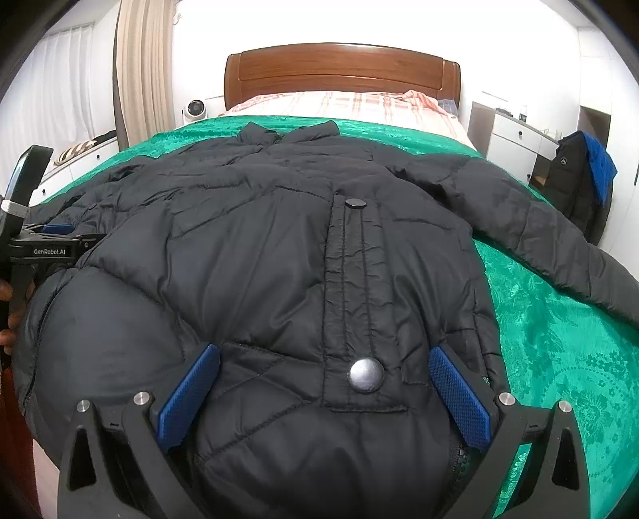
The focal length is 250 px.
[request] Which of these is closer to the viewer: pixel (315, 196) or pixel (465, 262)?
[reply] pixel (465, 262)
